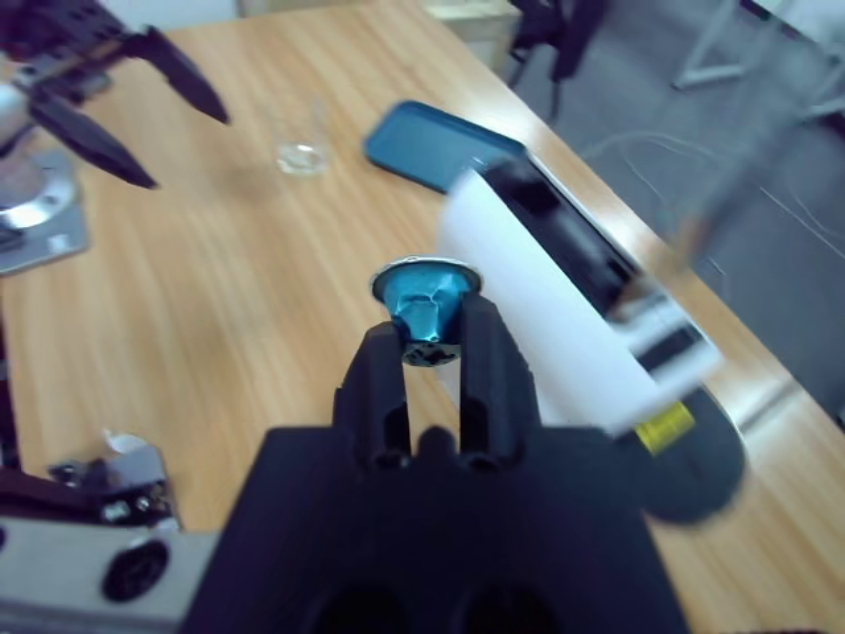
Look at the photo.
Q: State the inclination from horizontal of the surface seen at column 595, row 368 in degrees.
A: 58
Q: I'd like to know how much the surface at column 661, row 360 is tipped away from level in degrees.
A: 13
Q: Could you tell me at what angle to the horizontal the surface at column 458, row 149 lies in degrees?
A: 0
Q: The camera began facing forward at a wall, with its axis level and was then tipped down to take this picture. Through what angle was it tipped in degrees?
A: 58
